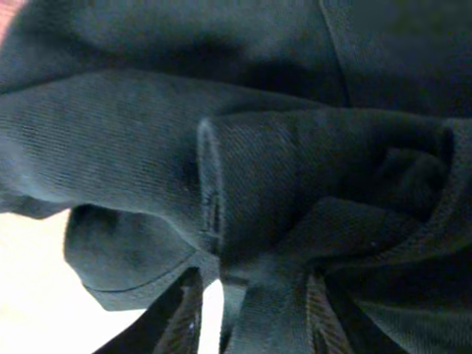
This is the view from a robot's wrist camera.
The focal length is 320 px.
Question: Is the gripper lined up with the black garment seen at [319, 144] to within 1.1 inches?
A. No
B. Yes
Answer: A.

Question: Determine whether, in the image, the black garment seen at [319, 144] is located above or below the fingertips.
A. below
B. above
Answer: B.

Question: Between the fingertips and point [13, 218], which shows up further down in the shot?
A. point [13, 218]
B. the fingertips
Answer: B.

